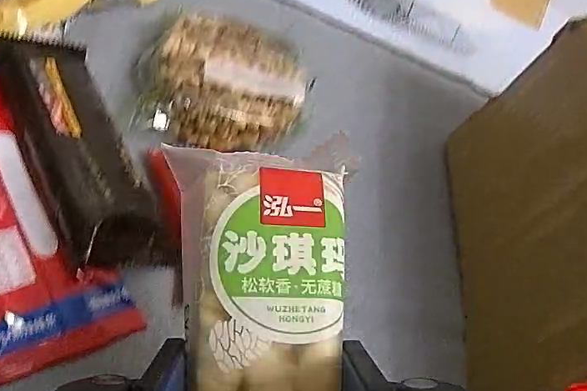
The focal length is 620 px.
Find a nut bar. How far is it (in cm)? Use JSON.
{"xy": [223, 79], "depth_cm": 29.7}
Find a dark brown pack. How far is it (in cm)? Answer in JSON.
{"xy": [85, 158], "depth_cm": 24.4}
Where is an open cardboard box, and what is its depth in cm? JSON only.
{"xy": [577, 200], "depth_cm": 26.4}
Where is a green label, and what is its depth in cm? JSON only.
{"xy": [279, 240], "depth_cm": 14.2}
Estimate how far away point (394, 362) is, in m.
0.286
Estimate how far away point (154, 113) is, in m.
0.288
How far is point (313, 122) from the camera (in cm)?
34.7
